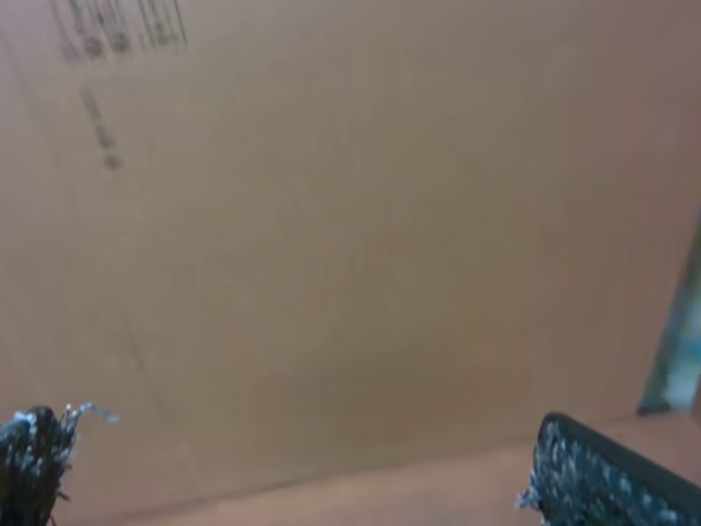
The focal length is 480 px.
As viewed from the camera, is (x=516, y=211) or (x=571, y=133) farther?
(x=516, y=211)

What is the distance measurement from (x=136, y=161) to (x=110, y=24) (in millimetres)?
120

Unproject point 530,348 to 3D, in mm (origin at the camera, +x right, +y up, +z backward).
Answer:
(232, -111, -637)

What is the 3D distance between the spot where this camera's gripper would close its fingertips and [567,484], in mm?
48

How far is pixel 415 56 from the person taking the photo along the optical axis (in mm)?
431

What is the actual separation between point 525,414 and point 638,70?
1.507 feet

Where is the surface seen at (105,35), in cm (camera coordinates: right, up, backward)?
(-20.9, 19.4, -38.3)

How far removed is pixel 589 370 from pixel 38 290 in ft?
2.298

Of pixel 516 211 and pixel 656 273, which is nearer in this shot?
pixel 516 211

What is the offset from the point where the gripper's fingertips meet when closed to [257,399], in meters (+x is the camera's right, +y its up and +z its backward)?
(-0.112, -0.143, -0.514)

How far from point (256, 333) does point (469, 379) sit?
293 mm

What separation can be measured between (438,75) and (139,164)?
0.966 ft

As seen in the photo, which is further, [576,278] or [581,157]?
[576,278]

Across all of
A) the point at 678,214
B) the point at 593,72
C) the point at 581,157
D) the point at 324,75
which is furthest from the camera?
the point at 678,214

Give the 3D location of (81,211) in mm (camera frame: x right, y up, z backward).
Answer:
(-271, 52, -452)

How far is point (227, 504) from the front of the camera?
68.2cm

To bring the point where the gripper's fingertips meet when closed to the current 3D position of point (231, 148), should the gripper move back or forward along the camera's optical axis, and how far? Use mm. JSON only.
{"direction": "forward", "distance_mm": 352}

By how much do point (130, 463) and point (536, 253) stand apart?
0.596 m

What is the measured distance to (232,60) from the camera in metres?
0.409

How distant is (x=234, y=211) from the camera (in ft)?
1.570

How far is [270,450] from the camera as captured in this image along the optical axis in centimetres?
65.8

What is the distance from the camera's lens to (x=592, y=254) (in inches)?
22.66

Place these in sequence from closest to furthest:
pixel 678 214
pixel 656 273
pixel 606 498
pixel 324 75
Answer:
pixel 606 498 → pixel 324 75 → pixel 678 214 → pixel 656 273

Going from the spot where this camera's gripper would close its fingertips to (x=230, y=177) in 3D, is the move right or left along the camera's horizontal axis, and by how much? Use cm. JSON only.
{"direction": "left", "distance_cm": 11.1}

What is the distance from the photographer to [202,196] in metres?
0.465

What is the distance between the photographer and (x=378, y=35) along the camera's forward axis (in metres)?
0.417

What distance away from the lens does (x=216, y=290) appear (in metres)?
0.522
